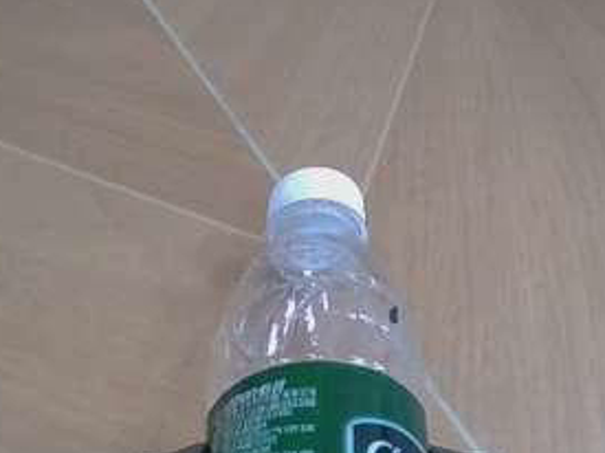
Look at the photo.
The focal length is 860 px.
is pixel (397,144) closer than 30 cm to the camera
no
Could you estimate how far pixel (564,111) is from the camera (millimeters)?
Somewhere near 446 mm.
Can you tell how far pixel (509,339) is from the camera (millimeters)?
I'd say 312 mm.
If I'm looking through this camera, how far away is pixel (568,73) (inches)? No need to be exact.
19 in, roughly.
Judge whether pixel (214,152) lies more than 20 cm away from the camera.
yes
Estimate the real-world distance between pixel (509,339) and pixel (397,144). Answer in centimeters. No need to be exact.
approx 11 cm
